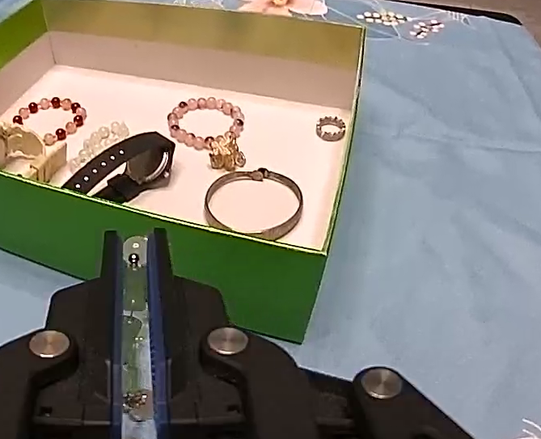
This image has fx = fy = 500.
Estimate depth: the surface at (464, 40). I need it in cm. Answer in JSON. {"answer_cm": 48.7}
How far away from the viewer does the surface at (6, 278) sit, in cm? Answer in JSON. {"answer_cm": 26.0}
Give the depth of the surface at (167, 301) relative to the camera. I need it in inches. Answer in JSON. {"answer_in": 3.7}
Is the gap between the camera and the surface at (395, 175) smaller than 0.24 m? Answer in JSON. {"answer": false}
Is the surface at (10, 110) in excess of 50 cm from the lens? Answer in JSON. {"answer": false}
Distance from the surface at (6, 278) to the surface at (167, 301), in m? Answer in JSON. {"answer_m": 0.211}
